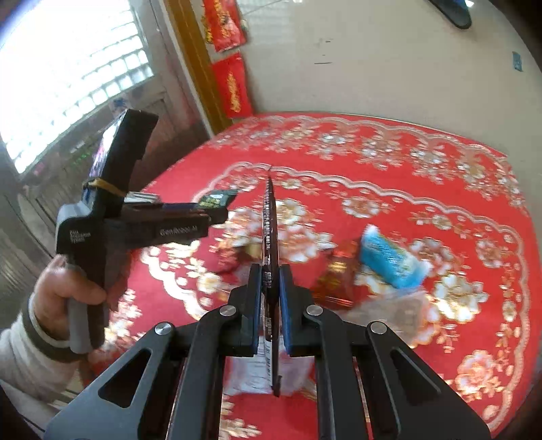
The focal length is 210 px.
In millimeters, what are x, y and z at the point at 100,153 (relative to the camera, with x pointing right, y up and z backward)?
(-117, 47, -105)

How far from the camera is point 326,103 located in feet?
1.75

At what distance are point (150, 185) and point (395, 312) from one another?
0.57 m

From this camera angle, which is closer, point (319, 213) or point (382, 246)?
point (382, 246)

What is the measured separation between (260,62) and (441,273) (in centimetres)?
72.6

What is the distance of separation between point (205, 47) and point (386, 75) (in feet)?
2.22

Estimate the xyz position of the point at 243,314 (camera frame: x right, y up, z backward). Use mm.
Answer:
(-10, -38, -79)

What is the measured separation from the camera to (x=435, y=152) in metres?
0.30

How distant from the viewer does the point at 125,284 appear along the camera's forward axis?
14.7 cm

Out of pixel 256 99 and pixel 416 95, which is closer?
pixel 416 95

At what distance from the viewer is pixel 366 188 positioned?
28.1 centimetres

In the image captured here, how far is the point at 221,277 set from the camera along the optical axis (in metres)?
0.24

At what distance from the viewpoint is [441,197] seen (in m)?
0.23

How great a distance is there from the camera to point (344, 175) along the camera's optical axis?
0.32m

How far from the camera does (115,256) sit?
0.11m

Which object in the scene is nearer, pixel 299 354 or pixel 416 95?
pixel 299 354

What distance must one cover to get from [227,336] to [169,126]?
82.6 centimetres

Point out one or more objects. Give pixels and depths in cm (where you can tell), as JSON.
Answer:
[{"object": "blue packet", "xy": [390, 257], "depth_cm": 17.1}, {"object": "dark brown snack packet", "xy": [269, 237]}]
